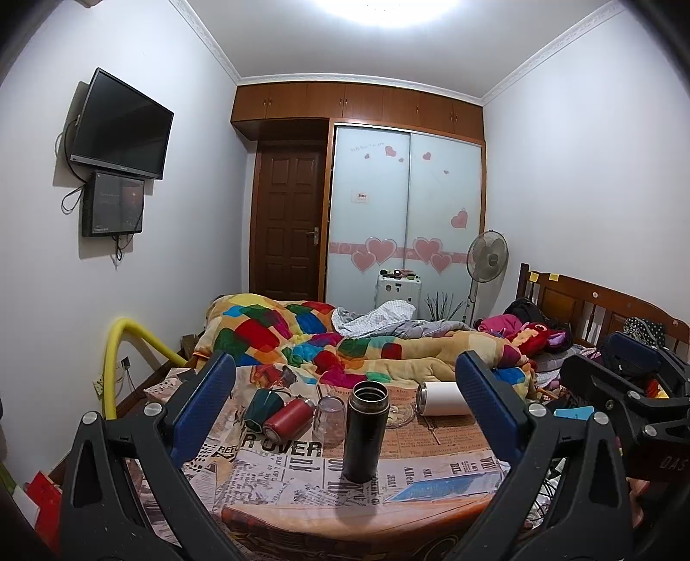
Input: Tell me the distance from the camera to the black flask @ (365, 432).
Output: approx. 34.5 cm
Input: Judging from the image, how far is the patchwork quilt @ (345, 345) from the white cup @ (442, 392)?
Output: approx. 59.5 cm
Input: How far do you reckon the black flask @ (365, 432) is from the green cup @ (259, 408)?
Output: approx. 26.1 cm
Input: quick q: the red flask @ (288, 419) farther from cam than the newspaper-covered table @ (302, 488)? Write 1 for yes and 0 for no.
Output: 1
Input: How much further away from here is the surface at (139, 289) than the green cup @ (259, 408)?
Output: approx. 71.0 cm
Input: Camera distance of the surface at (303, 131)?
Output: approx. 254.1 cm
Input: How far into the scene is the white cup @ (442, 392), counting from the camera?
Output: approx. 53.7 cm
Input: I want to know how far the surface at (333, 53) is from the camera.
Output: approx. 167.0 cm
